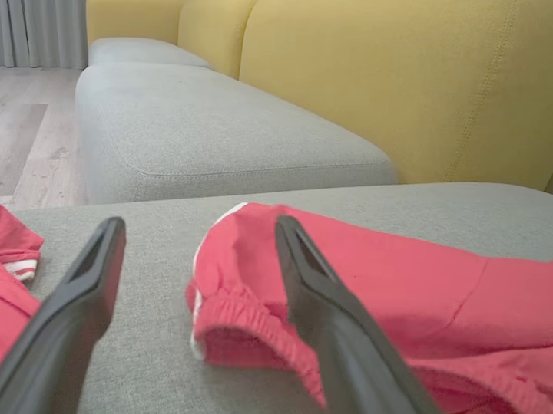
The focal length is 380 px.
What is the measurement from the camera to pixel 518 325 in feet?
0.768

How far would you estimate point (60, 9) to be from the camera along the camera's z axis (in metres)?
2.818

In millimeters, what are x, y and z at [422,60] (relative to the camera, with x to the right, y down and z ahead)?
(280, -287, 789)

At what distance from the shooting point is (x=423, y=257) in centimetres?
29.4

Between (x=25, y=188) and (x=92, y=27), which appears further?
(x=92, y=27)

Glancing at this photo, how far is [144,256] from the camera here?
0.921 feet

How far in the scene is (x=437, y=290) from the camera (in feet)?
0.842

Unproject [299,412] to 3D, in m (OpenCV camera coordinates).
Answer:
(0.011, 0.103, 0.195)

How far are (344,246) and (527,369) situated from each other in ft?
0.437

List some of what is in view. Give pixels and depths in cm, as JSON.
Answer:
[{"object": "yellow backrest", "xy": [421, 73], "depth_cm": 79.3}]

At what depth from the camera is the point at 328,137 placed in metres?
0.765

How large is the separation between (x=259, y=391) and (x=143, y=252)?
0.141 metres

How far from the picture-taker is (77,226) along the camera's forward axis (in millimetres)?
312

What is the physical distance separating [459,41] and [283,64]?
64.7cm

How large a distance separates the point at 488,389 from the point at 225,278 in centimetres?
13.0

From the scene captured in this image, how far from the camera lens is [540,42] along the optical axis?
688 millimetres

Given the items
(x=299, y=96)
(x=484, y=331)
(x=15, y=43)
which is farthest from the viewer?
(x=15, y=43)

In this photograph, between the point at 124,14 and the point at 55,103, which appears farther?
the point at 124,14
